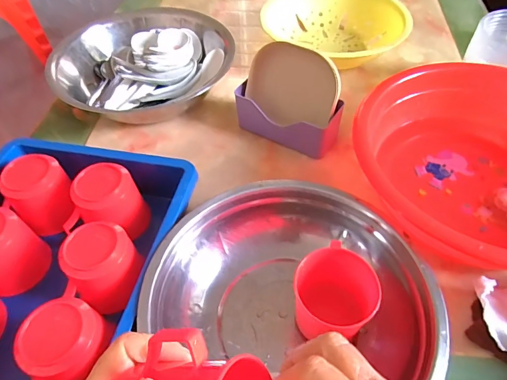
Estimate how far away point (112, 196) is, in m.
0.406
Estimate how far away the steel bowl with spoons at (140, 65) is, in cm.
61.9
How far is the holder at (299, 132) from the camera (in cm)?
55.3
